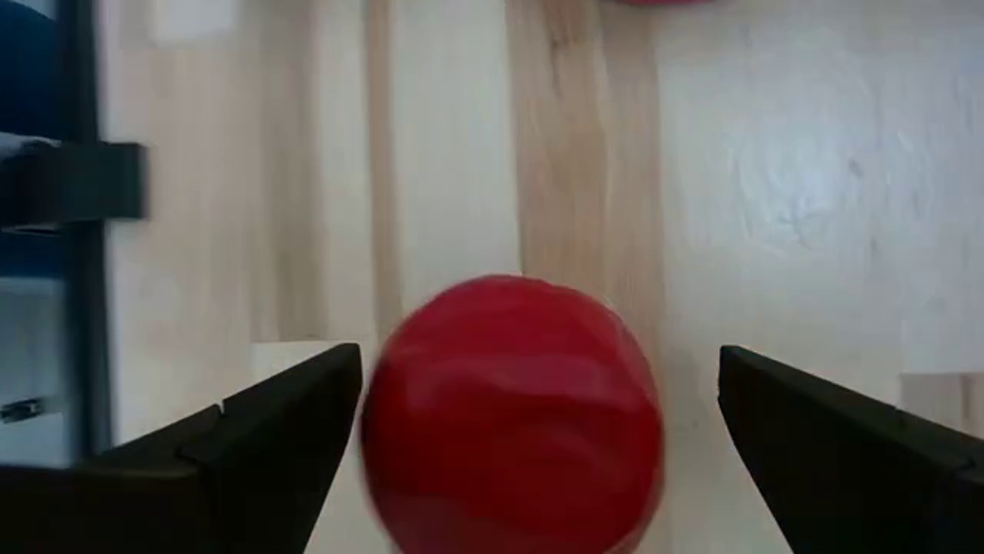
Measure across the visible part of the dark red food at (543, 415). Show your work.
Real size ≈ 5.3 cm
Edge pixels: (363, 415), (660, 415)
Size in pixels = 660 − 363 = 297 px
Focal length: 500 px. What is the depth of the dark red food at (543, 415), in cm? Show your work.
Distance from the camera = focal length × real size / size in pixels = 500 × 5.3 / 297 = 8.9 cm
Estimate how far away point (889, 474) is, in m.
0.07
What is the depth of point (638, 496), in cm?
8.3
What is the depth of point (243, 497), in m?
0.07
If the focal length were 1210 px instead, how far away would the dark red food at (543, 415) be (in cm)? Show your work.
Distance from the camera = focal length × real size / size in pixels = 1210 × 5.3 / 297 = 21.6 cm
